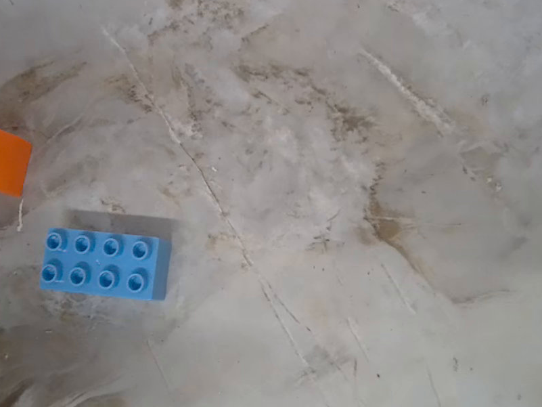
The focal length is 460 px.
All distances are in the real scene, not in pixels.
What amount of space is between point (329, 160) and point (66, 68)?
0.17 m

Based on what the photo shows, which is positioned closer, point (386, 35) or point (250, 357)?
point (250, 357)

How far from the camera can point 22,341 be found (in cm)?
26.8

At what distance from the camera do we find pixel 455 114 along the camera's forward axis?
25.8cm

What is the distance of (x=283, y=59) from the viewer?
279 mm

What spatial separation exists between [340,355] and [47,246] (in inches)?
6.58

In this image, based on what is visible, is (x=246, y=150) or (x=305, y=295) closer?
(x=305, y=295)

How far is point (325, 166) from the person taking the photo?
263 millimetres

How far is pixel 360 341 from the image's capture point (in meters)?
0.24

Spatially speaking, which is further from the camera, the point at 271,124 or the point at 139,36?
the point at 139,36

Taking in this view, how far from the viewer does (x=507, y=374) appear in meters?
0.23

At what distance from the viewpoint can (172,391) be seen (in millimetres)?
250

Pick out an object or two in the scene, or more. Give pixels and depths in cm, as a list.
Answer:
- light-blue brick (105,265): 24.8 cm
- tabletop (497,196): 24.6 cm

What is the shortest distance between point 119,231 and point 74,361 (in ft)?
0.24

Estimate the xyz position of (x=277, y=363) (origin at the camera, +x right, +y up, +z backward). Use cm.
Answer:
(0.4, -8.3, -24.5)

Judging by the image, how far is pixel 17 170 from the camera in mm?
281

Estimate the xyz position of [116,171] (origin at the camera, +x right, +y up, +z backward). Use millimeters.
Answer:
(-91, 16, -280)

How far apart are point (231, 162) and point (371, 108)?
0.09 meters
